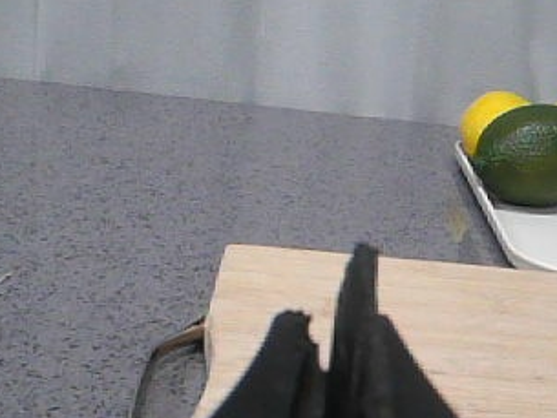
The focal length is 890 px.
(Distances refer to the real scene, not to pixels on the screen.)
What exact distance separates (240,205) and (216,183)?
0.144ft

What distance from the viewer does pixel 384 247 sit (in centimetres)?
48.6

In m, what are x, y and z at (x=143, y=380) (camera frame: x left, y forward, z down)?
(0.048, 0.327, 0.061)

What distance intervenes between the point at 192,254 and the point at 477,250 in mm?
158

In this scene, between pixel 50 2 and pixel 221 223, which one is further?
pixel 50 2

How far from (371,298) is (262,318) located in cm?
23.2

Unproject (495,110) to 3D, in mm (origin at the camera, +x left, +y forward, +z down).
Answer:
(-153, 618, -69)

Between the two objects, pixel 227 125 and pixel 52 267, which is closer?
pixel 52 267

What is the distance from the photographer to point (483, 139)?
570 millimetres

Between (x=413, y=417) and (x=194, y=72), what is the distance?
0.706 metres

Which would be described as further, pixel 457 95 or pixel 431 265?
pixel 457 95

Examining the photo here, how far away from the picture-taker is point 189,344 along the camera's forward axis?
14.06 inches

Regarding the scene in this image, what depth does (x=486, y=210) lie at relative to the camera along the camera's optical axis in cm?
52.7

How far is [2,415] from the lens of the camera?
30.6 centimetres

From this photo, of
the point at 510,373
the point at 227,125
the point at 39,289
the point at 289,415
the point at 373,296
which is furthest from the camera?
the point at 227,125

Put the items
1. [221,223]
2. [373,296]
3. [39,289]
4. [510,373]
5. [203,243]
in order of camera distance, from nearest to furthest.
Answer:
[373,296] < [510,373] < [39,289] < [203,243] < [221,223]

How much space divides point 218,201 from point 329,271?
0.484 ft

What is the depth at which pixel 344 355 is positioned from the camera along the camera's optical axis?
12.0 centimetres

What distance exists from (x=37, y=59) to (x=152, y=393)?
51.4 cm

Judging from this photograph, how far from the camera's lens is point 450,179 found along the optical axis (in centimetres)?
62.2

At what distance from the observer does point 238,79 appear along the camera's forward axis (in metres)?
0.780

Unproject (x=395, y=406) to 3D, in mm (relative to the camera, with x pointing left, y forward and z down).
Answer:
(-12, 93, 20)

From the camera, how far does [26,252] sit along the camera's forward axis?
43.7 centimetres
